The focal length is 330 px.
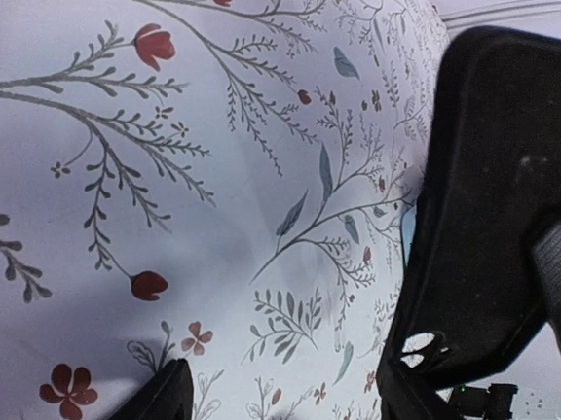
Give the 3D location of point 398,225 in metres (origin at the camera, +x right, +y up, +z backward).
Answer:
(0.091, -0.012, -0.245)

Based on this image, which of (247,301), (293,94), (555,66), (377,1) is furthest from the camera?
(377,1)

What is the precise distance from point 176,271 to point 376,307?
15.7 centimetres

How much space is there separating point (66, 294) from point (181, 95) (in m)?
0.069

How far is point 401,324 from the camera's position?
109mm

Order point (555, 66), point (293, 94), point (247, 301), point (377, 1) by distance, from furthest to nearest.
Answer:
point (377, 1)
point (293, 94)
point (247, 301)
point (555, 66)

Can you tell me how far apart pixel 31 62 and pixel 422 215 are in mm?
113

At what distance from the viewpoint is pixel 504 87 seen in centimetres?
6.5

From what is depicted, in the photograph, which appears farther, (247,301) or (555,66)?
(247,301)

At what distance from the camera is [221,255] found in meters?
0.113

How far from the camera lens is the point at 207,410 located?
0.103 meters

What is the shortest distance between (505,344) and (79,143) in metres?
0.191

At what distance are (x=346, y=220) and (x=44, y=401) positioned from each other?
6.29 inches

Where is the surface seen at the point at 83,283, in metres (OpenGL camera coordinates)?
(-0.052, -0.019, -0.075)

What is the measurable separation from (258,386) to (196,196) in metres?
0.081

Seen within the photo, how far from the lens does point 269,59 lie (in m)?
0.134

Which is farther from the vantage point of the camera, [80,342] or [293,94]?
[293,94]

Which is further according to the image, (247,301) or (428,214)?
(247,301)

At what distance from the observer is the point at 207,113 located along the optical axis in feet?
0.358

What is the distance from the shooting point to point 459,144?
0.073 m

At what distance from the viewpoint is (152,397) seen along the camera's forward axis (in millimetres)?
69

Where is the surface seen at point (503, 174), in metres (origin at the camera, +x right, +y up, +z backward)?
(0.063, 0.010, -0.079)

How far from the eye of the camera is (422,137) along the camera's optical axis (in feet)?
1.024
